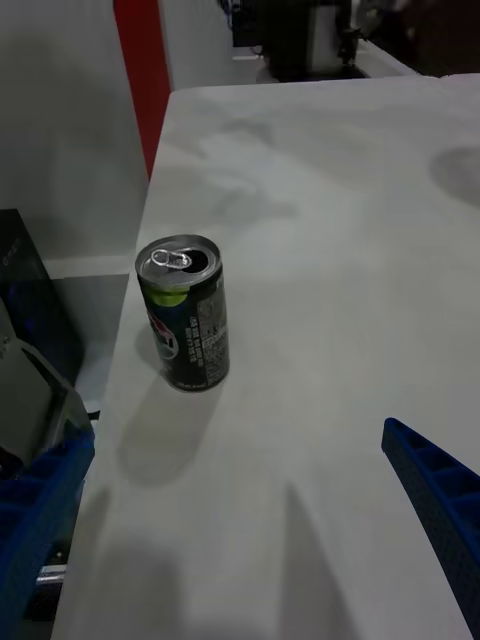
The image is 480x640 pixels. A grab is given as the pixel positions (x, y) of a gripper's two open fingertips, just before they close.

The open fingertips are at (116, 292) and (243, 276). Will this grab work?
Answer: Yes

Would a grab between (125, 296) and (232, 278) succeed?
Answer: Yes

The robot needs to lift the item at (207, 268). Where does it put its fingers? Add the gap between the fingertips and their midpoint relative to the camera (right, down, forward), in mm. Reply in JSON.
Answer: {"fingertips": [[125, 303], [239, 290]], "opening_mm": 73, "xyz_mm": [-34, -17, 254]}

